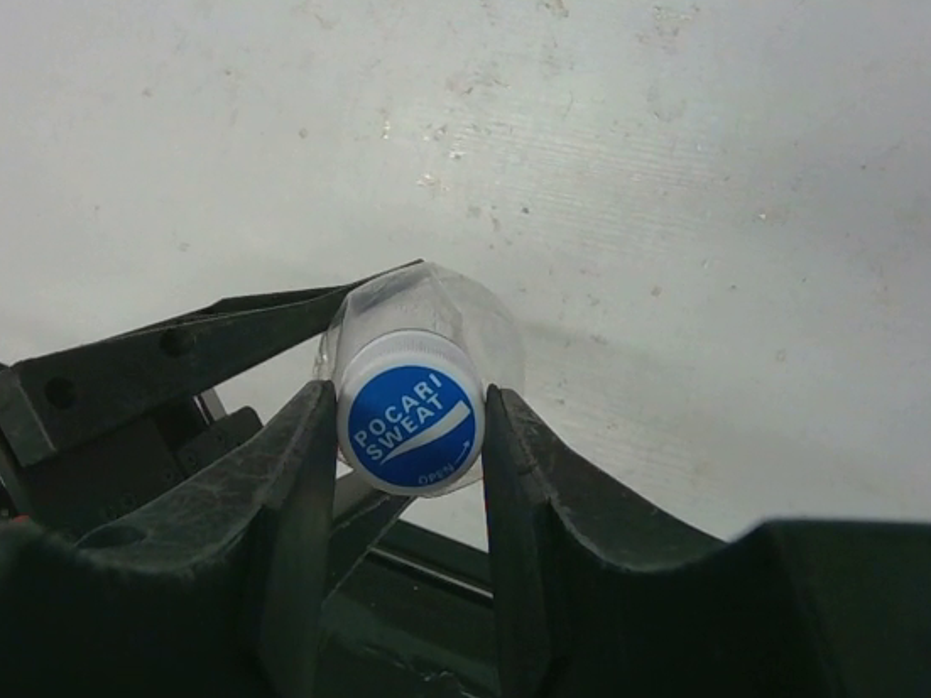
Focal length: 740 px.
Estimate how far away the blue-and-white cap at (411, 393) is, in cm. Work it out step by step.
Physical size ≈ 3.3 cm
Edge pixels: (411, 330), (411, 494)
Size in the image = 494 - 330 = 164 px
Depth = focal length * physical size / size in the image = 740 * 3.3 / 164 = 14.9 cm
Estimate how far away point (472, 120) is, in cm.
47.5
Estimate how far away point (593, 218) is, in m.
0.454
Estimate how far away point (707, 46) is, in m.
0.429
